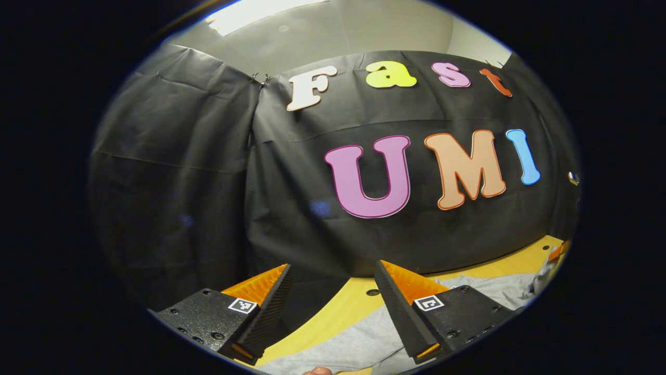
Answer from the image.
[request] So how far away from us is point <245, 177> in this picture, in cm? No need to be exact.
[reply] 69 cm.
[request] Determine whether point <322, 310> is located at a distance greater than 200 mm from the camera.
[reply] Yes.
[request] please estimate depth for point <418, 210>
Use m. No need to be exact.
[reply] 0.54 m.
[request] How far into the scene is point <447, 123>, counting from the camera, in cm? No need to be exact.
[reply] 51 cm.
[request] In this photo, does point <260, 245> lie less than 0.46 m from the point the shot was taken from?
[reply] No.
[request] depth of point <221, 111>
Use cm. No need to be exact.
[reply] 52 cm.
